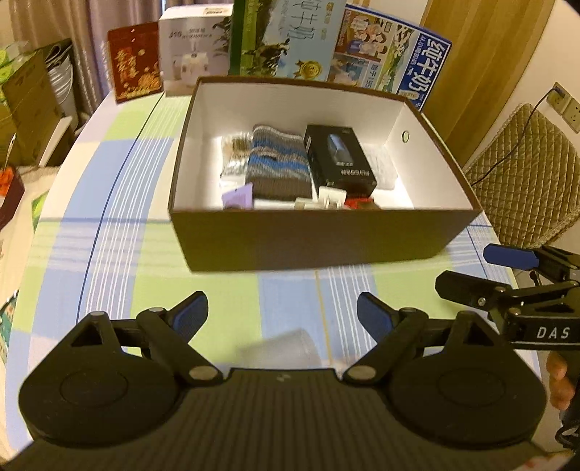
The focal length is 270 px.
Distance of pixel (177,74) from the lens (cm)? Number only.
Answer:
44.5
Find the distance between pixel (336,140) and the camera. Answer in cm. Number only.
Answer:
39.5
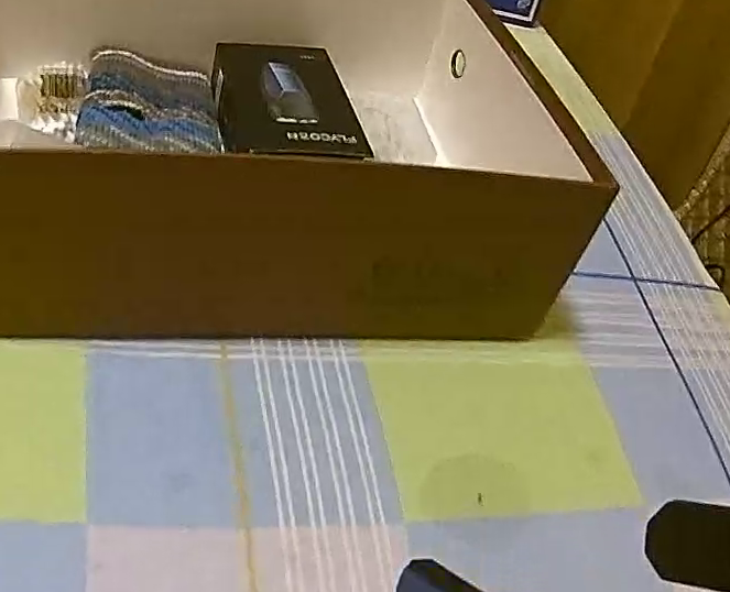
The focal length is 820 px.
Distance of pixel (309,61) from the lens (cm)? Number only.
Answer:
55.3
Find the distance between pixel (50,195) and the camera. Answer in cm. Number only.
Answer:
32.5
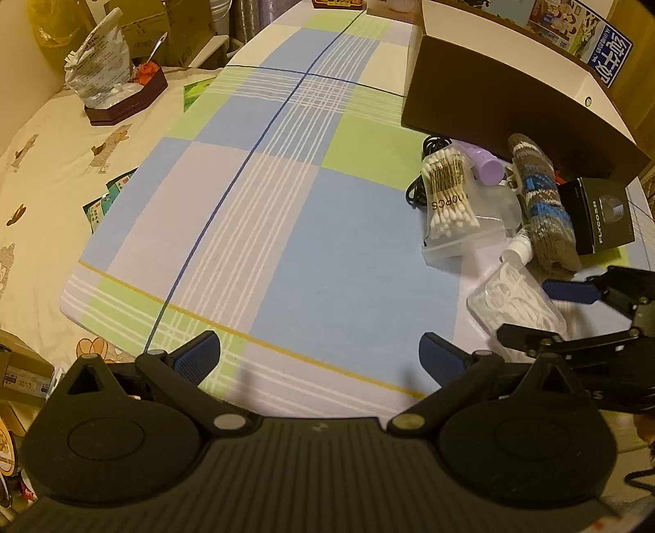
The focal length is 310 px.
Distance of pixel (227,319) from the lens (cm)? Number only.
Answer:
21.6
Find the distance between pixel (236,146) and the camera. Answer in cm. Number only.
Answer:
29.6
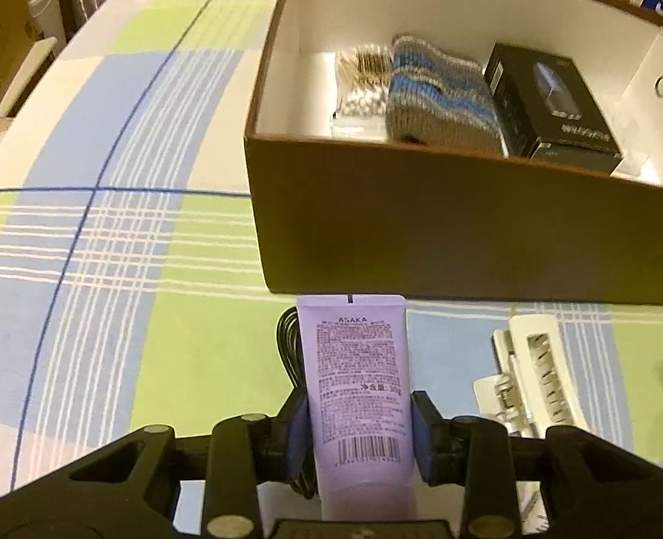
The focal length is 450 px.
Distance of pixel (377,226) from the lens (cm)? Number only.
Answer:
19.5
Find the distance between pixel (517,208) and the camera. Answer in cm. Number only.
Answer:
17.8
